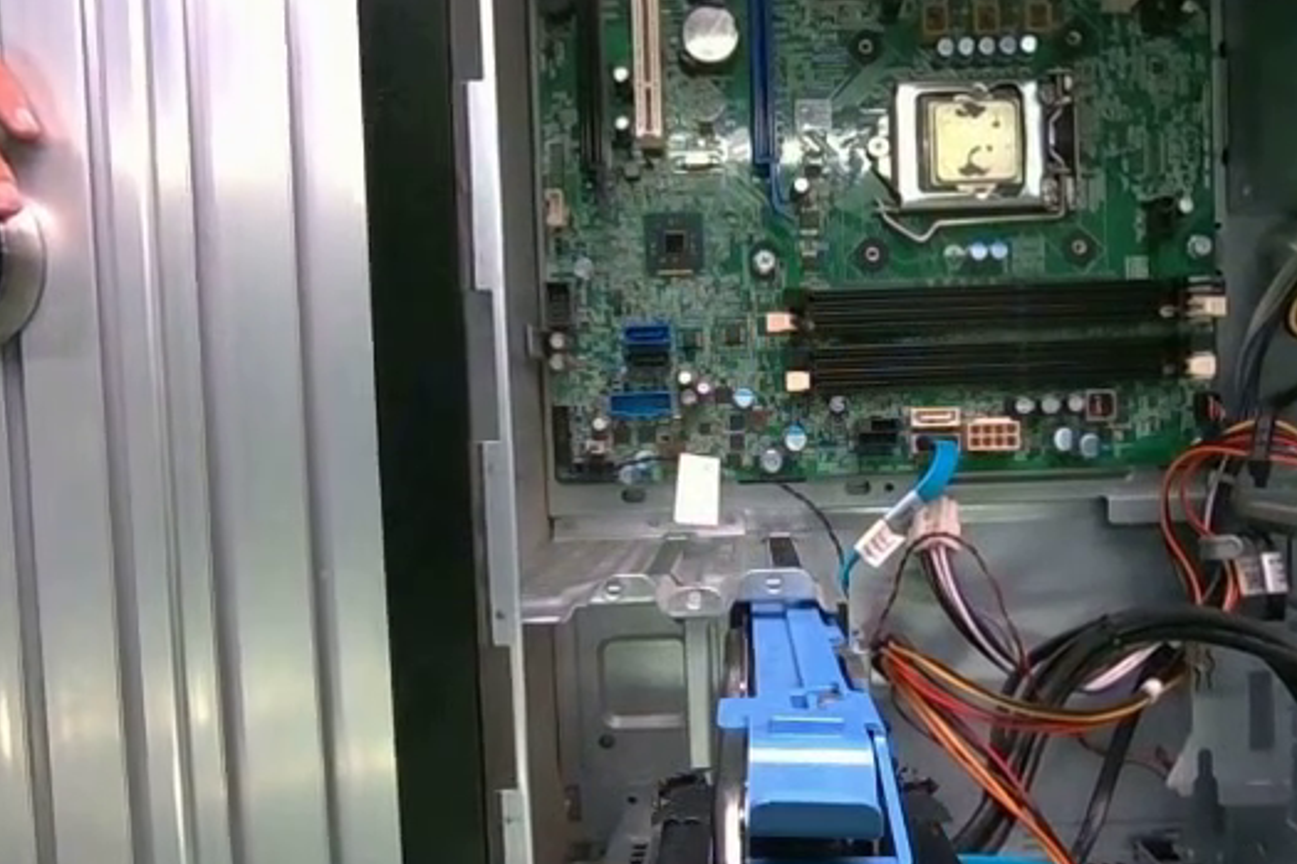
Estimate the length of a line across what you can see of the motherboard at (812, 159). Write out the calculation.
True span: about 24.5 cm
Endpoints: (542, 165), (1215, 152)
Apparent span = sqrt((1215 - 542)^2 + (165 - 152)^2) = 673 px
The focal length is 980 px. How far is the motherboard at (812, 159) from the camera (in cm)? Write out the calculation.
Depth = focal length * true span / apparent span = 980 * 24.5 / 673 = 35.7 cm
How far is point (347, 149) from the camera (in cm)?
37.6
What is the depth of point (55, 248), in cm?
37.9
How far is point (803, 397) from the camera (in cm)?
35.6
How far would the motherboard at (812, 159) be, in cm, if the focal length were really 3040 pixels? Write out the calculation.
Depth = focal length * true span / apparent span = 3040 * 24.5 / 673 = 110.7 cm
